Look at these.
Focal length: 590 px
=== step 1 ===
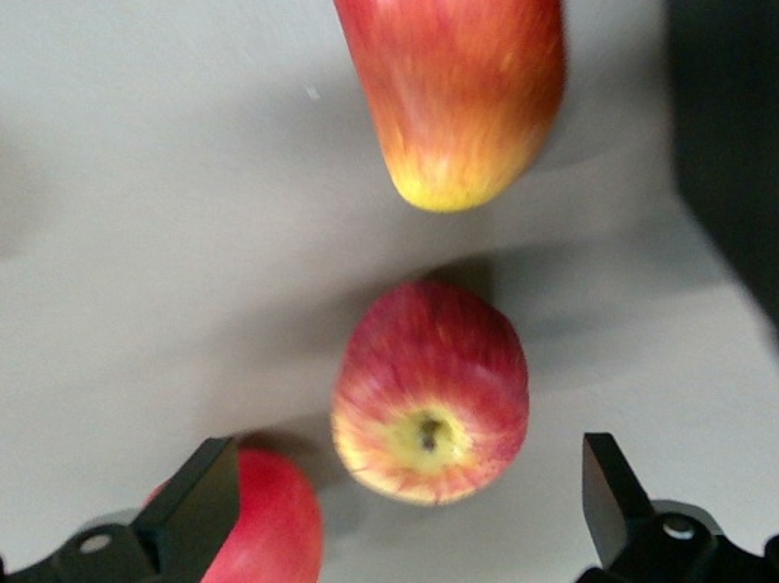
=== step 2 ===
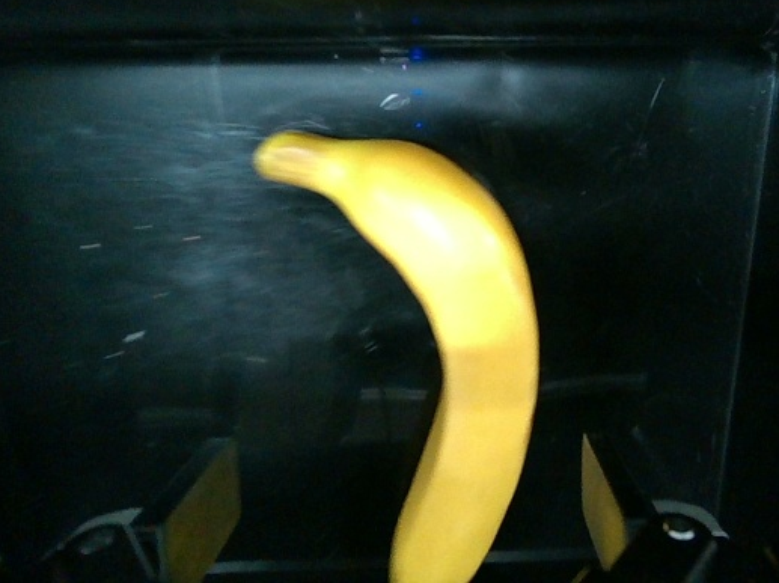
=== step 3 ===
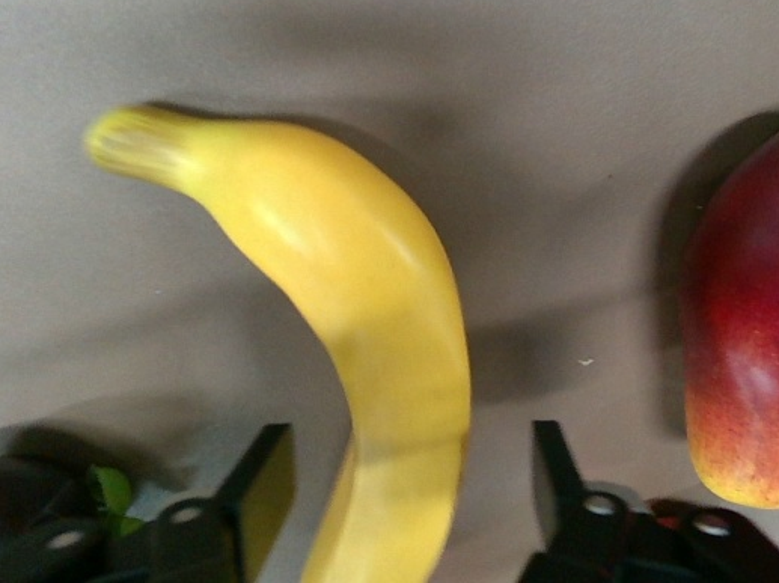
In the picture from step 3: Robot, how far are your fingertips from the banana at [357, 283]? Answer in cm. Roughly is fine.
6cm.
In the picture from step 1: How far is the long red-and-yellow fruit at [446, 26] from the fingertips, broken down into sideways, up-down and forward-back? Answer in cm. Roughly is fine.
Right by 1cm, up by 11cm and back by 2cm.
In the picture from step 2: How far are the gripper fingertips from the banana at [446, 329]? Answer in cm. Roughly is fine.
4cm.
